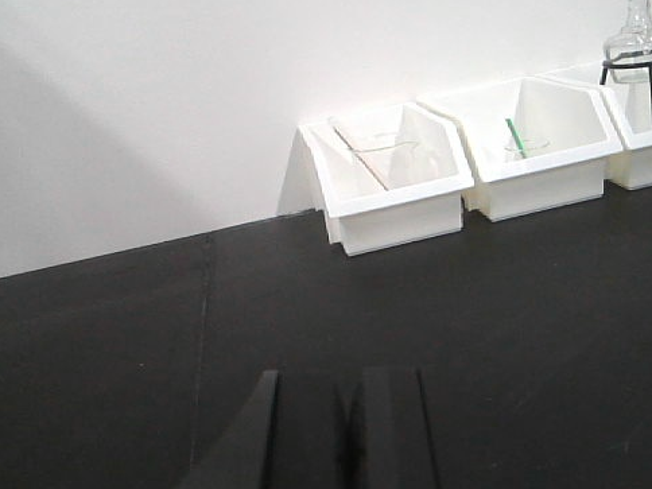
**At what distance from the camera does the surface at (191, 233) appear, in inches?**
Approximately 34.3 inches.

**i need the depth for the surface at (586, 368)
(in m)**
Approximately 0.429 metres.

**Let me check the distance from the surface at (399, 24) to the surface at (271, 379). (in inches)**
Approximately 30.7 inches.

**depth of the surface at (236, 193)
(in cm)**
Approximately 86.5 centimetres.

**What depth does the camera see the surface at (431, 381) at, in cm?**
Approximately 45.2 centimetres.

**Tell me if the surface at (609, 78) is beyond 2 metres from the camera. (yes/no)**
No.

